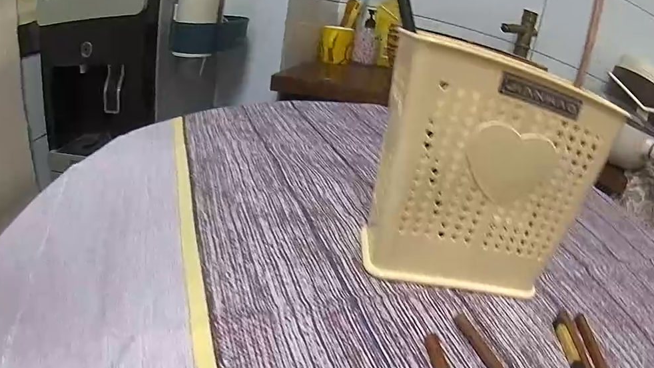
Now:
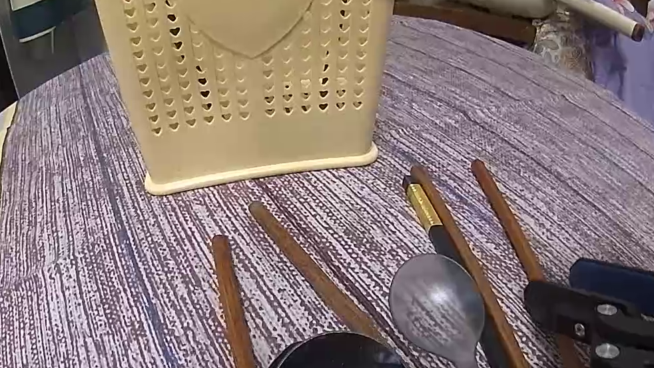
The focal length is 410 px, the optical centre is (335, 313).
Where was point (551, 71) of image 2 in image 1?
[642, 234]
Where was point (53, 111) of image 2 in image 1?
[236, 148]
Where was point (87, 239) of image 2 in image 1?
[318, 295]
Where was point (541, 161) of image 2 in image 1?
[635, 319]
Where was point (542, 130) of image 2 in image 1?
[636, 292]
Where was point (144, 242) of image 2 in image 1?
[374, 316]
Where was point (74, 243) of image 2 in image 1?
[303, 294]
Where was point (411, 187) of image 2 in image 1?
[560, 326]
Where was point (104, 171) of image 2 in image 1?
[315, 235]
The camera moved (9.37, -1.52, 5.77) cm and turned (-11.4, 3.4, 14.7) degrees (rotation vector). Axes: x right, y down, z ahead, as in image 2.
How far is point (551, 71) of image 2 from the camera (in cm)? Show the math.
Same point in image 1: (642, 234)
Lens distortion: too large to triangulate
Estimated depth ≈ 37.6 cm
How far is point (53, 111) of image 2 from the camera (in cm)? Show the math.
Same point in image 1: (236, 148)
Lens distortion: too large to triangulate
Estimated depth ≈ 28.3 cm
